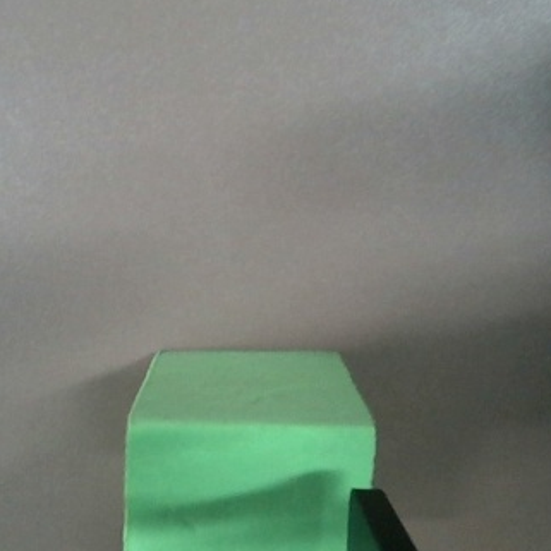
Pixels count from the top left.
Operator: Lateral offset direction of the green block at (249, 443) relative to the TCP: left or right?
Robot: right
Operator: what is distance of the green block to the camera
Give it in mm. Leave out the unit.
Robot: 156
